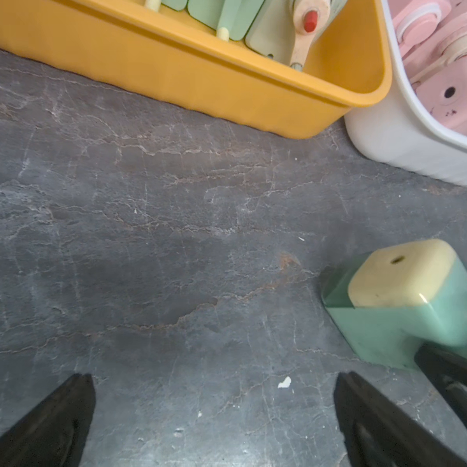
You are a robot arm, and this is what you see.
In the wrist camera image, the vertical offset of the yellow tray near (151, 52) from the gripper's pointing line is 10.8 cm up.
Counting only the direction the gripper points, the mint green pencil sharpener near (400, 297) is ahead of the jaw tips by 5.9 cm.
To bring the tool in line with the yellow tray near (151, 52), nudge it left.
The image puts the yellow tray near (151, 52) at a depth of 14.8 cm.
